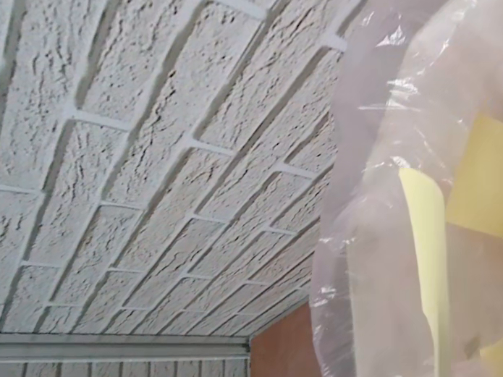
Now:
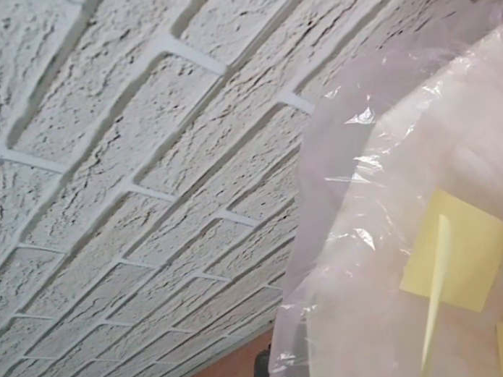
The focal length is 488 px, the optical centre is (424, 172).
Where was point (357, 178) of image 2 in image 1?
[392, 104]
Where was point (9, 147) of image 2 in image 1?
[78, 108]
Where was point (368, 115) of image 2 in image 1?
[399, 34]
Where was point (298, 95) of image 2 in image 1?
[341, 37]
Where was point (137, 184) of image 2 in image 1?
[198, 140]
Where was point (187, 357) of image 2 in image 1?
[264, 308]
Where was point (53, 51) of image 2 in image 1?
[101, 7]
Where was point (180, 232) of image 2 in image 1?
[244, 187]
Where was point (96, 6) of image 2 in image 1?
out of view
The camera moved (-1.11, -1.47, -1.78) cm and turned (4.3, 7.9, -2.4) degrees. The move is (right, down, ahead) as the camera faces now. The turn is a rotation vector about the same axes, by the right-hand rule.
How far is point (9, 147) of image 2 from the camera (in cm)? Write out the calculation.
Same point in image 1: (78, 108)
Lens distortion: small
Corrected for the turn = (78, 108) rotated by (-4.3, -7.9, 2.4) degrees = (-28, 122)
Parallax in x = -28 − 9 = -37 px
Pixels from centre = -28 − 424 = -452 px
Depth = (focal length × move right − pixels from centre × move ahead) ÷ parallax = (488 × (-1.11) − (-452) × (-1.78)) ÷ (-37) = (-541.68 − 804.56) ÷ (-37) = -1346.24 ÷ (-37) = 36.4 cm
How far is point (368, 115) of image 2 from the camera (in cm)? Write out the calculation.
Same point in image 1: (399, 34)
Lens distortion: small, but non-square pixels can throw off triangulation
Depth ≈ 22.9 cm
